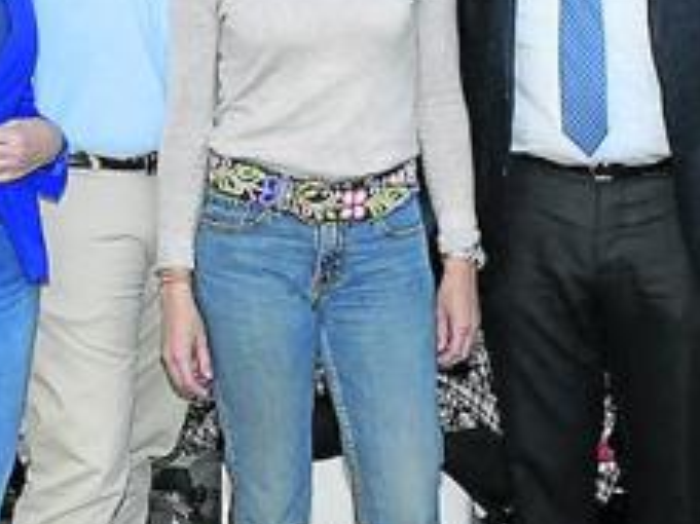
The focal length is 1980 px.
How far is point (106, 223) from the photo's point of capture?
9.82 ft

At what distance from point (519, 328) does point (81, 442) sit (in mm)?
704

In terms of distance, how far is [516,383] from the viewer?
125 inches

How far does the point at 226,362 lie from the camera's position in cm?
289

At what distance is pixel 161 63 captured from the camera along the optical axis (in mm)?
3021

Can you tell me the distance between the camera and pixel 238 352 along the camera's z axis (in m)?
2.87

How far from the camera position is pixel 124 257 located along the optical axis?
3.02m

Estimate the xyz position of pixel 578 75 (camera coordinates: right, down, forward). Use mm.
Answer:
(350, -286, 3018)

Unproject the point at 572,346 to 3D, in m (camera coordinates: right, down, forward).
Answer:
(0.35, 0.13, 3.14)

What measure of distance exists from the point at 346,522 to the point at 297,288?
46.9 inches

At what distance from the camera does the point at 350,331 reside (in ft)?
9.45

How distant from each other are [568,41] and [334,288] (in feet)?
1.79

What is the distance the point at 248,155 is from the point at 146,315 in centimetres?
44

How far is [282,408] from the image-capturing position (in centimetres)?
290

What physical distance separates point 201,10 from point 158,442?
82cm

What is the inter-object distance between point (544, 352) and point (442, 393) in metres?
0.89

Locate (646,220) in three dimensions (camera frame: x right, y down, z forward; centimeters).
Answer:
(46, -6, 304)

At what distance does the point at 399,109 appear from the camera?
2850 millimetres
